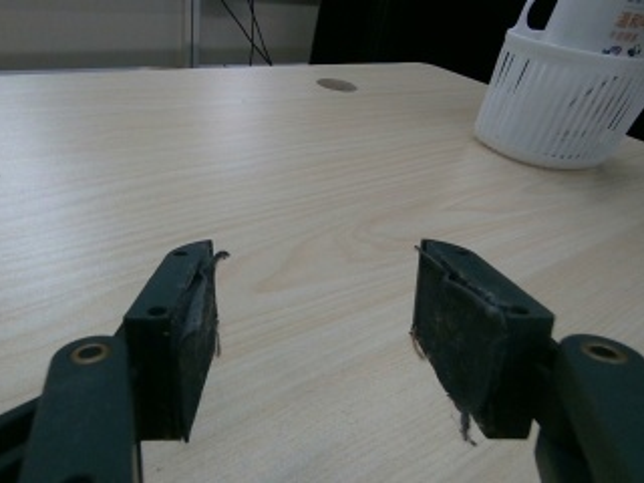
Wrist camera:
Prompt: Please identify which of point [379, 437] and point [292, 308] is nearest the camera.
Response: point [379, 437]

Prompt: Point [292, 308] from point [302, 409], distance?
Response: about 5.1 centimeters

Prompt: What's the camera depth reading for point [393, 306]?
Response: about 21.4 centimeters

